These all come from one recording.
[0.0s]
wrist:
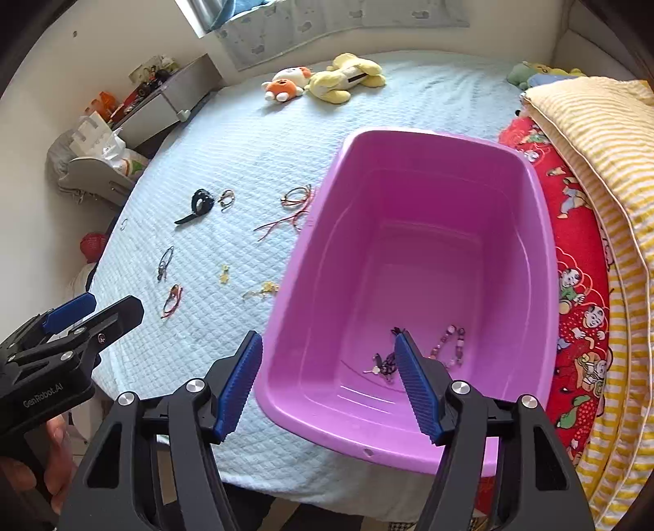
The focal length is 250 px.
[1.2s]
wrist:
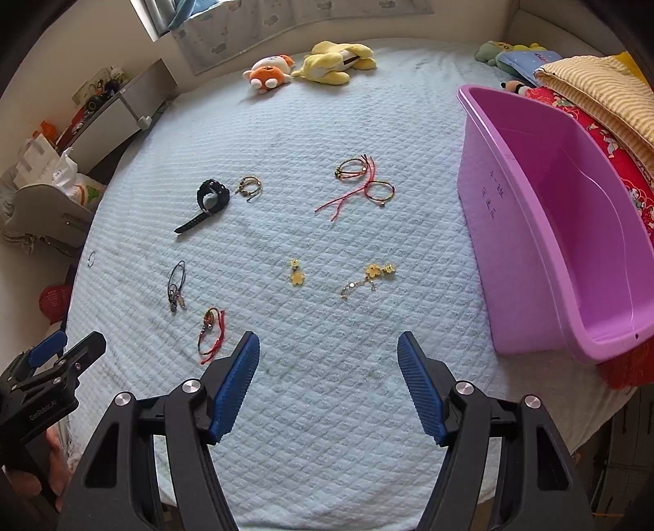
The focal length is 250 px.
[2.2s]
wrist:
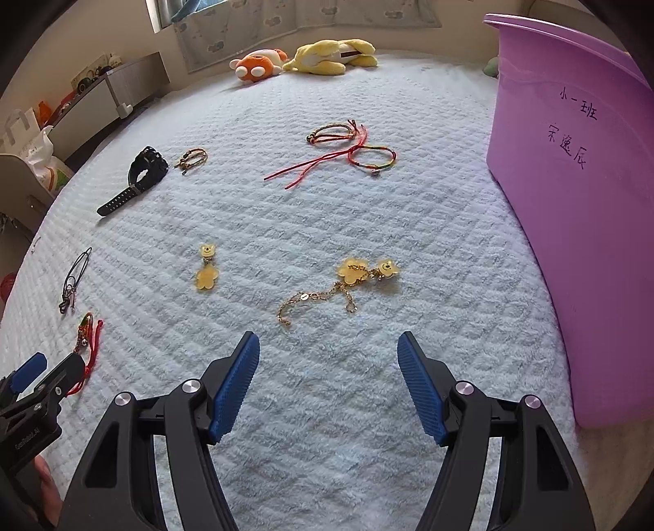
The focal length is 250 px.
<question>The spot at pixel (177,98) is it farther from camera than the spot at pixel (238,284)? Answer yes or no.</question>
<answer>yes</answer>
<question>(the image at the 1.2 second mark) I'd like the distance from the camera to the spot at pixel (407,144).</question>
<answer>43.2 cm</answer>
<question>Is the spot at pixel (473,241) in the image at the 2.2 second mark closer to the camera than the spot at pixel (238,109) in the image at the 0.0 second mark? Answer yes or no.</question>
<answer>yes</answer>
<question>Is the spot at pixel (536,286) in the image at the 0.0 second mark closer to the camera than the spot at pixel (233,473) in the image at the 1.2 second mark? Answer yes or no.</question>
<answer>yes</answer>
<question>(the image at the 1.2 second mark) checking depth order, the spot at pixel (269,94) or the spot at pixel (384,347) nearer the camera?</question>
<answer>the spot at pixel (384,347)</answer>
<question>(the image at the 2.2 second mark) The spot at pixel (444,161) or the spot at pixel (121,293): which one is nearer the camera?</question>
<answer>the spot at pixel (121,293)</answer>
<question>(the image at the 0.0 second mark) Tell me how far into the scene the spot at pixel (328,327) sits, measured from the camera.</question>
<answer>31.8 cm</answer>
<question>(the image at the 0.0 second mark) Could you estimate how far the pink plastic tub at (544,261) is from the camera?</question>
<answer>17.6 cm</answer>
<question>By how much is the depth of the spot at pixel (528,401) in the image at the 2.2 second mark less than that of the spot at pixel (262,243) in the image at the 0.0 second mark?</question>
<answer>42.6 cm</answer>
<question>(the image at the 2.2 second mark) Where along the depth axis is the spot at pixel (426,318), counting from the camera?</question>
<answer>14.4 cm</answer>
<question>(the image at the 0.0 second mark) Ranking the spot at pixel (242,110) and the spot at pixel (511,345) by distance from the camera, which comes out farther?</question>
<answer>the spot at pixel (242,110)</answer>
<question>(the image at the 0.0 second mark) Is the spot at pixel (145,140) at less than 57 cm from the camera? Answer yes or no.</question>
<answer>no</answer>
